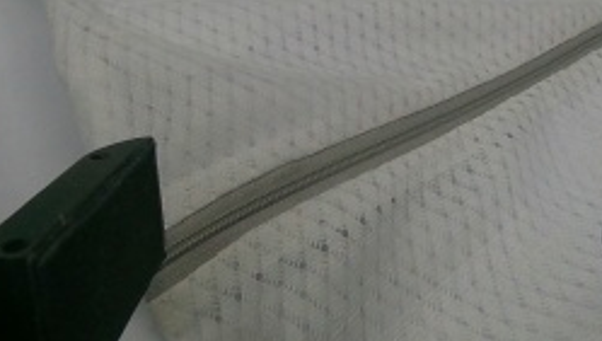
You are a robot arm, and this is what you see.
Estimate the true distance between the surface at (x=402, y=64) and the surface at (x=3, y=187). 0.141 m.
The surface at (x=448, y=47) further away than the surface at (x=213, y=252)? Yes or no? Yes.
Depth estimate for the surface at (x=259, y=122), please. 0.176 m.
Could you estimate how much farther the surface at (x=402, y=64) is from the camera than the surface at (x=3, y=187)? 0.027 m.
The surface at (x=518, y=204) or the surface at (x=42, y=97), farther from camera? The surface at (x=42, y=97).
Measure how far the surface at (x=518, y=204) and the surface at (x=259, y=122) are from each other. 0.088 m.
